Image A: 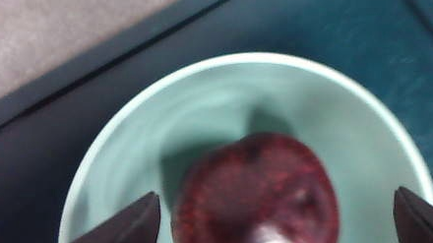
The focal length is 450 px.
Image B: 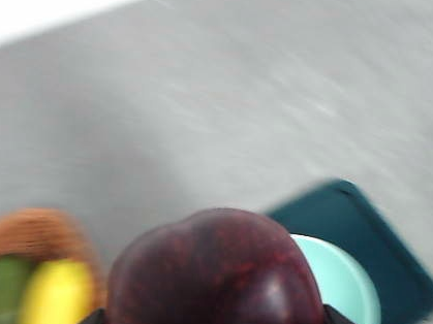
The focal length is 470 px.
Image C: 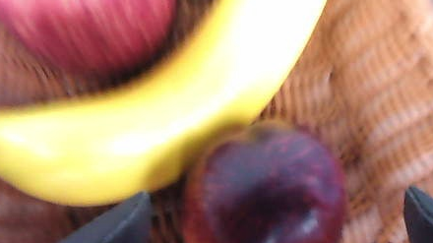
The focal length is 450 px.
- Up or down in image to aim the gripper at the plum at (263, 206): down
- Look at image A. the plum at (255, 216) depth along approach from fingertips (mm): 20
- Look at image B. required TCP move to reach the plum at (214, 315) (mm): 1 to the left / 15 up / 21 back
